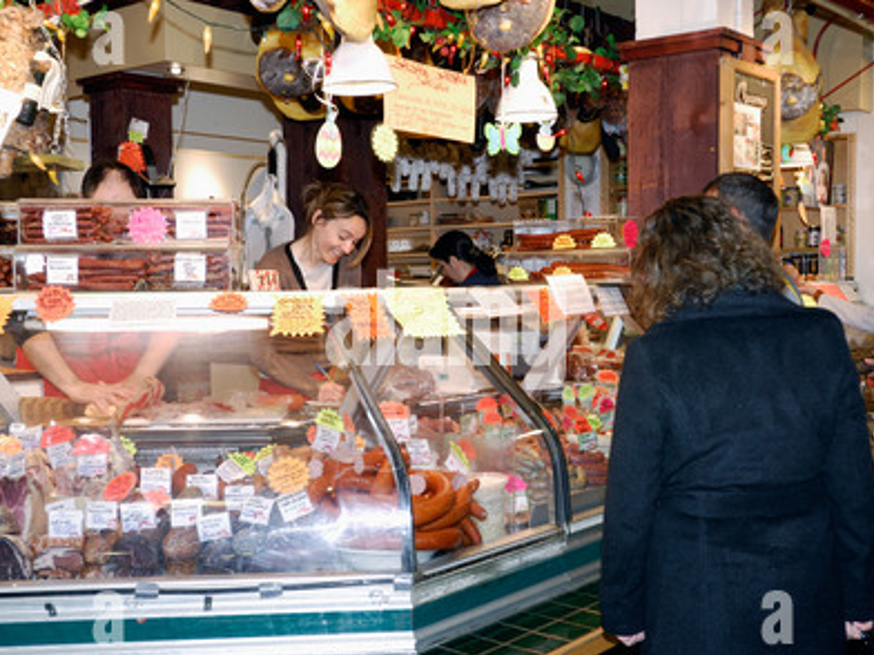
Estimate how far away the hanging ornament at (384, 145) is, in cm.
518.0
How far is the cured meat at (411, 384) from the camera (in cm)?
351.3
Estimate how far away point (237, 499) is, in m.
2.854
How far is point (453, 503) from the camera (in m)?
2.838
